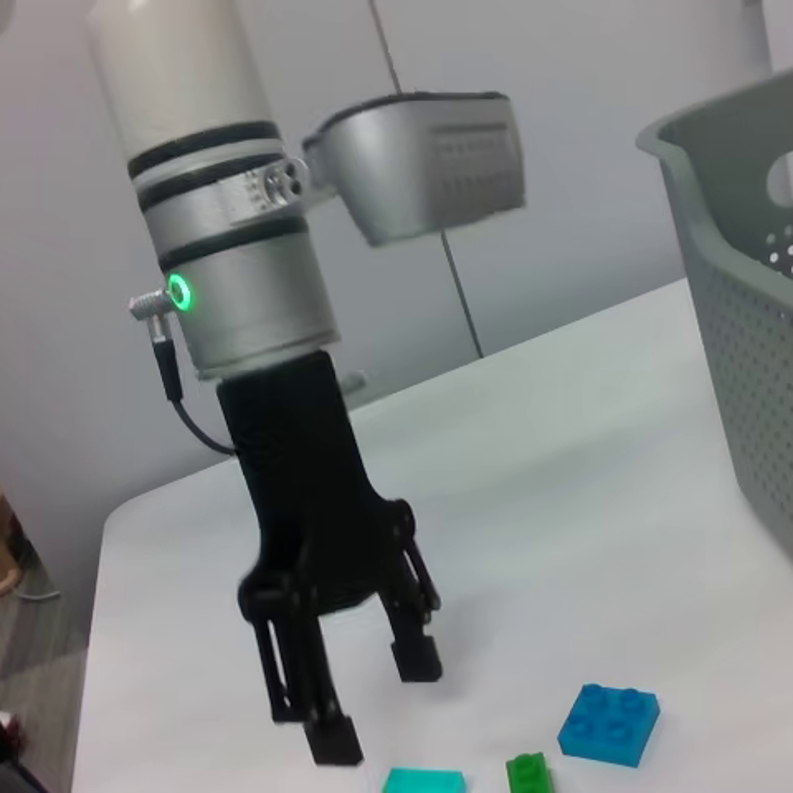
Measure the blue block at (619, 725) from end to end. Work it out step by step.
Physical size ~ 3.3 cm
Opposite edges: (569, 715), (650, 732)
Apparent size = sqrt((650 - 569)**2 + (732 - 715)**2) = 83 px
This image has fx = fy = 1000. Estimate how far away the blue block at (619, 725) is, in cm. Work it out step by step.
Depth = focal length * physical size / apparent size = 1000 * 3.3 / 83 = 39.8 cm
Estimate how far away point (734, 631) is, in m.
0.436
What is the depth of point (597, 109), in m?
0.790
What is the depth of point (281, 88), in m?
0.739
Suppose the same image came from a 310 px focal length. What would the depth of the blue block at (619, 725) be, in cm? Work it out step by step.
Depth = focal length * physical size / apparent size = 310 * 3.3 / 83 = 12.3 cm
